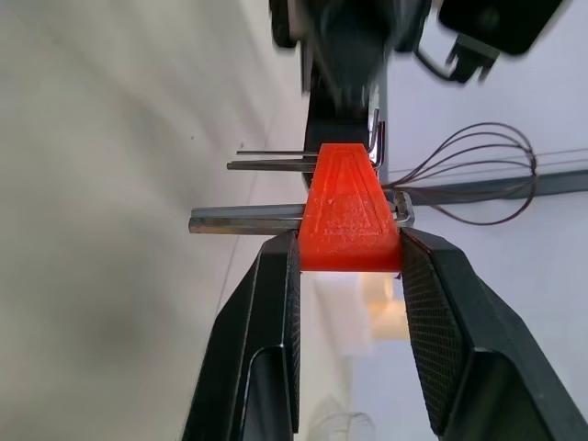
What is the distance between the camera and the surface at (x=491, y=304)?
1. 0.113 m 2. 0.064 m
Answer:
2
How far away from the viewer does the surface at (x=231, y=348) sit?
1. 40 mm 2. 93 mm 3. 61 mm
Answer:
3
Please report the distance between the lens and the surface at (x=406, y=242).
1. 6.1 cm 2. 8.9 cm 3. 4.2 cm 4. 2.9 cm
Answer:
2
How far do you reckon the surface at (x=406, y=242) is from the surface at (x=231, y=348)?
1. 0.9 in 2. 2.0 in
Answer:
2
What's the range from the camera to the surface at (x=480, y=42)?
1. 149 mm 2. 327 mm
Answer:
1
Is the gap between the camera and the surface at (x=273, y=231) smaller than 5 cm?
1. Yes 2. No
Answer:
2
